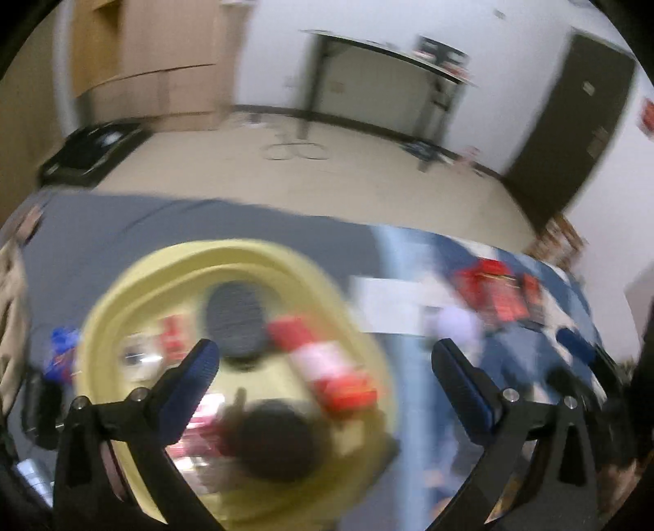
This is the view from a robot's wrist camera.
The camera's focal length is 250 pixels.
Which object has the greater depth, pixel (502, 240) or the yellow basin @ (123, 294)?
Pixel (502, 240), by depth.
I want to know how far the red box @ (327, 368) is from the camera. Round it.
Looks like 17 cm.
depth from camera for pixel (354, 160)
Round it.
131 cm, roughly.
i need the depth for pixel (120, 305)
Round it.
I'd say 16 cm.
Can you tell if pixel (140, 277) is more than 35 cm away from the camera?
no
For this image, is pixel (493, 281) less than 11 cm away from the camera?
no
